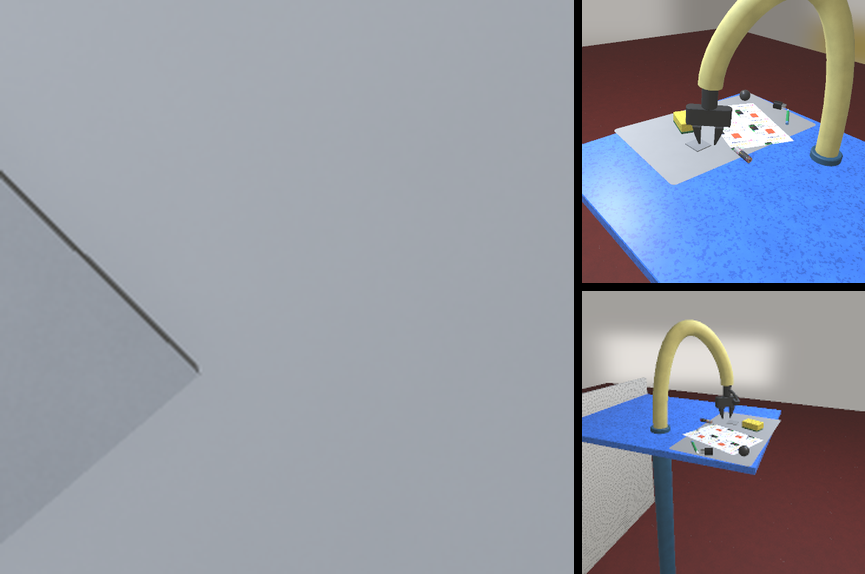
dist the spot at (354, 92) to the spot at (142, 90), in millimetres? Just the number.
21
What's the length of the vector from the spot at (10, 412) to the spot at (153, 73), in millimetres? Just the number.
39
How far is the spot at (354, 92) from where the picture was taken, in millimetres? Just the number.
119
